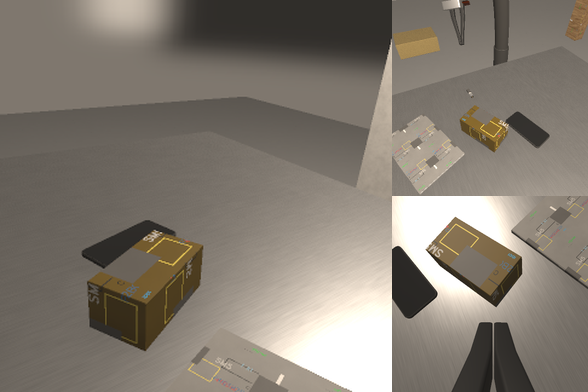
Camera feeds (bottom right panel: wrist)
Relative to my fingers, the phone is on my left.
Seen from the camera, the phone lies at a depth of 42 cm.
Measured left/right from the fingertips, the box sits 3 cm to the left.
